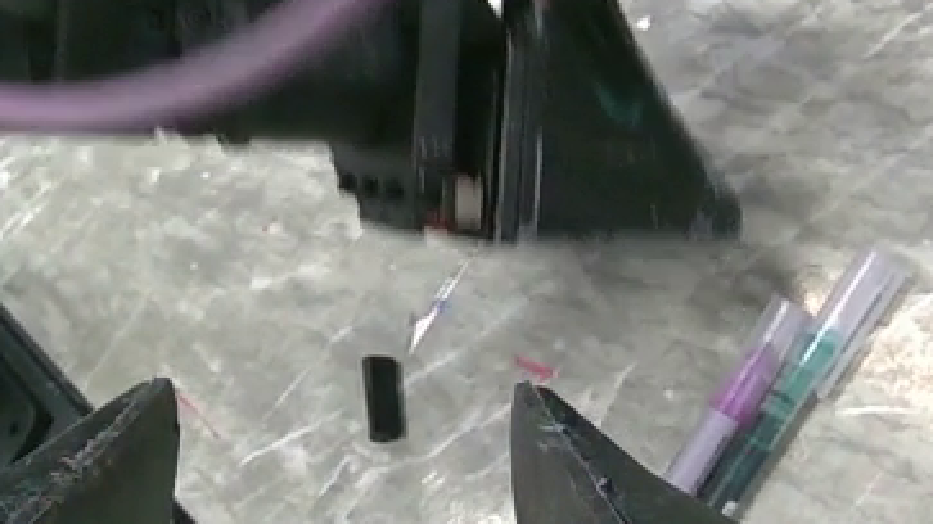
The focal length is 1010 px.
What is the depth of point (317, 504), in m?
0.380
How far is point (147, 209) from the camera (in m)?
0.485
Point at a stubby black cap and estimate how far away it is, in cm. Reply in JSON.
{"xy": [384, 399], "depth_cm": 37.0}
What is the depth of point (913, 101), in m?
0.303
